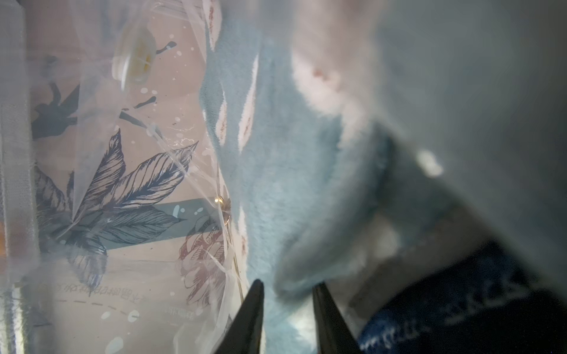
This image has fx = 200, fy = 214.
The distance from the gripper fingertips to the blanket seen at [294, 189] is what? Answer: 4.5 cm
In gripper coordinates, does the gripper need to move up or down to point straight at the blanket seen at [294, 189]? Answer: up
